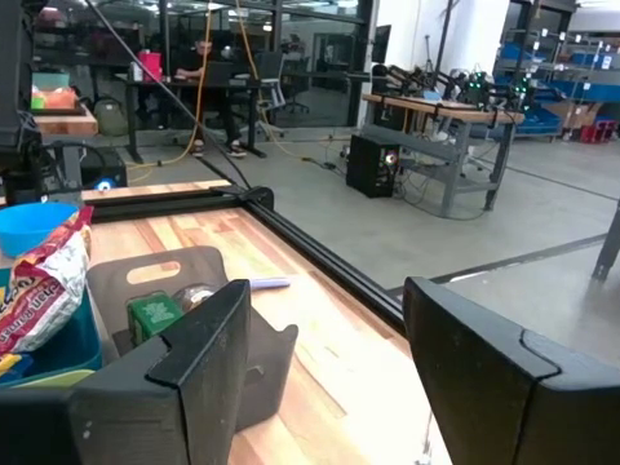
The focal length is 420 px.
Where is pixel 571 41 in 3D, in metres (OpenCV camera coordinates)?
(3.378, -2.463, 5.513)

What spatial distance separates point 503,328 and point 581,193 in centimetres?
505.3

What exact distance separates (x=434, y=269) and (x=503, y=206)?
1584 mm

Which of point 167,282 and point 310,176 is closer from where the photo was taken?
point 167,282

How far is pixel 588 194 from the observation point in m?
4.290

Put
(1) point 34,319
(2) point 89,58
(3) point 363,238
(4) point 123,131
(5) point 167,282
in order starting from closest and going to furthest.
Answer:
(1) point 34,319 < (5) point 167,282 < (3) point 363,238 < (2) point 89,58 < (4) point 123,131

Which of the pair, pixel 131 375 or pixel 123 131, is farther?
pixel 123 131

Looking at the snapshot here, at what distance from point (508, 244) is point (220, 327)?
126.47 inches

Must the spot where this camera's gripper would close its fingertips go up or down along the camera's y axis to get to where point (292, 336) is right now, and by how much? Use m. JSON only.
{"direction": "down", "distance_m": 0.069}

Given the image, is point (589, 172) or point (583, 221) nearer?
point (583, 221)

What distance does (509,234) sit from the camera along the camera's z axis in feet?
10.332

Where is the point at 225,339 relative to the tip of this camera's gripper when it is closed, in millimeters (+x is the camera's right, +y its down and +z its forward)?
(-23, 2, -29)

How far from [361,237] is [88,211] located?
99.72 inches

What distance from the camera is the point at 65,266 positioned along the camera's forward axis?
1.163 ft

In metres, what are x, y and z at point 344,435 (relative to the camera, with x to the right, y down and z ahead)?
(0.029, 0.172, 0.356)

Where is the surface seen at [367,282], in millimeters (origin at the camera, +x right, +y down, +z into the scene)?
(78, 68, 580)

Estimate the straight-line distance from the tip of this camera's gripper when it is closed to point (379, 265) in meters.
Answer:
2.460

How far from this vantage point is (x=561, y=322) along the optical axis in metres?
2.140

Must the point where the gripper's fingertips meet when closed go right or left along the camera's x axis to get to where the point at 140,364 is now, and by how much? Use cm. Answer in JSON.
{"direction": "left", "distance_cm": 3.3}

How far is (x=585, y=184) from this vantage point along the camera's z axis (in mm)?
4458

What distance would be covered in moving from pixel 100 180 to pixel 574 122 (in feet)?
19.698

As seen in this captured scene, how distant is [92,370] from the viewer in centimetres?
30.8

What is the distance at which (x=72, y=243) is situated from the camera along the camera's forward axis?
15.16 inches

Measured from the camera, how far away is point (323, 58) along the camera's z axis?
525.0 cm

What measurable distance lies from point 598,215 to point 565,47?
299.2 cm

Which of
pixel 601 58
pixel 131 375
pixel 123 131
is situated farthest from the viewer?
pixel 601 58

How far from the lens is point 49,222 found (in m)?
0.617
